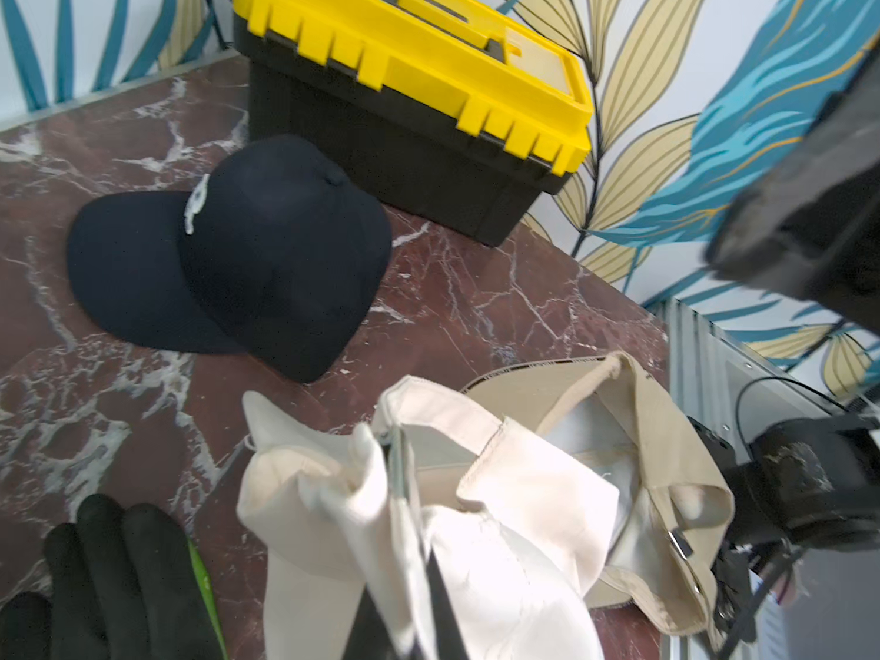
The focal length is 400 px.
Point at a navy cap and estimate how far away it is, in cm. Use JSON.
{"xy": [255, 253], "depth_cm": 27.4}
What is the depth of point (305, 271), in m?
0.279
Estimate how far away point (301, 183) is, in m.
0.296
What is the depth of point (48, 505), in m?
0.236
